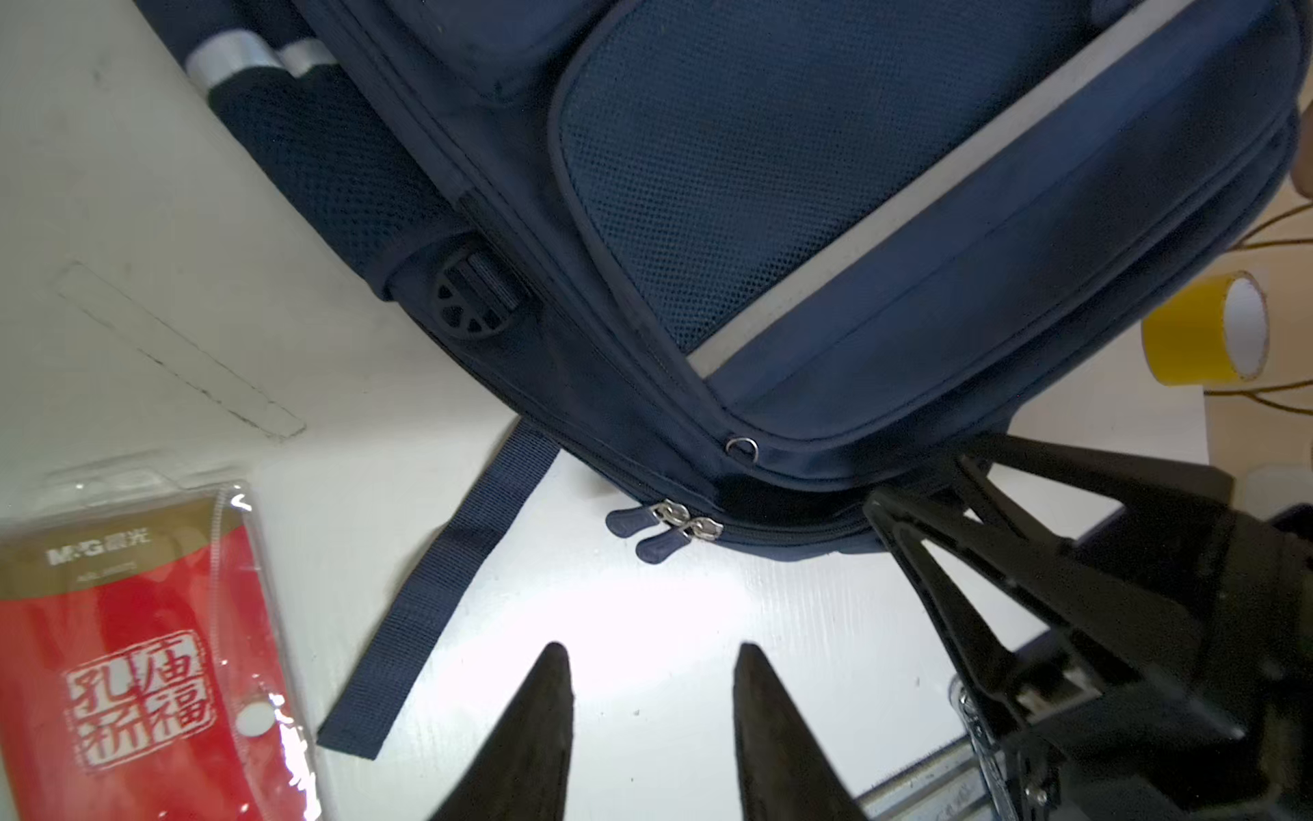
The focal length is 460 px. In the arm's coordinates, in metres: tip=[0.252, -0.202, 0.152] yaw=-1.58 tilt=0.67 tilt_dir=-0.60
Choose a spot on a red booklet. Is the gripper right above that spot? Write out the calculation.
Red booklet: at (148, 711)
Going straight down, the gripper lands at: (540, 541)
Error right in the image ≈ -0.138 m
Error up in the image ≈ -0.046 m
Image right, in the arm's axes = (cos(yaw), sin(yaw)) = (cos(-1.58), sin(-1.58)) = (-0.009, -1.000)
Image up, in the arm's axes = (-sin(yaw), cos(yaw)) = (1.000, -0.009)
Move = error right · image right + error up · image up = -0.138 · (-0.009, -1.000) + (-0.046) · (1.000, -0.009) = (-0.045, 0.138) m
Goal = tip + move = (0.252, -0.202) + (-0.045, 0.138) = (0.207, -0.064) m
Distance to move = √((-0.045)² + 0.138²) = 0.145 m
Lined up (within 0.02 m)? 0.145 ≥ 0.02, so no
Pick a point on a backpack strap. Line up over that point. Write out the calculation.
Backpack strap: at (376, 691)
Going straight down, the gripper lands at: (540, 541)
Error right in the image ≈ -0.066 m
Error up in the image ≈ -0.053 m
Image right, in the arm's axes = (cos(yaw), sin(yaw)) = (cos(-1.58), sin(-1.58)) = (-0.009, -1.000)
Image up, in the arm's axes = (-sin(yaw), cos(yaw)) = (1.000, -0.009)
Move = error right · image right + error up · image up = -0.066 · (-0.009, -1.000) + (-0.053) · (1.000, -0.009) = (-0.052, 0.066) m
Goal = tip + move = (0.252, -0.202) + (-0.052, 0.066) = (0.200, -0.136) m
Distance to move = √((-0.052)² + 0.066²) = 0.084 m
Already lined up (within 0.02 m)? 0.084 ≥ 0.02, so no
